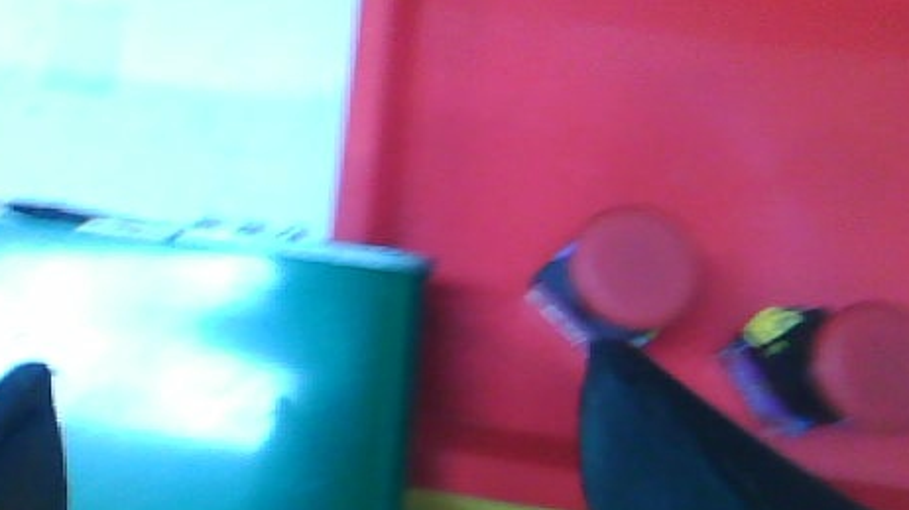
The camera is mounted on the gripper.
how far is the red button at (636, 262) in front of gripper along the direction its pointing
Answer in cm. 16.4 cm from the fingertips.
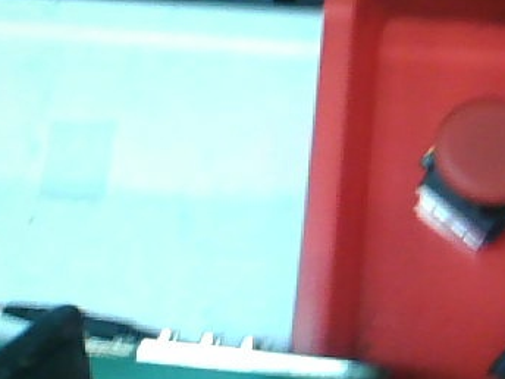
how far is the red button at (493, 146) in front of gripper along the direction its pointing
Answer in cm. 13.0 cm from the fingertips.
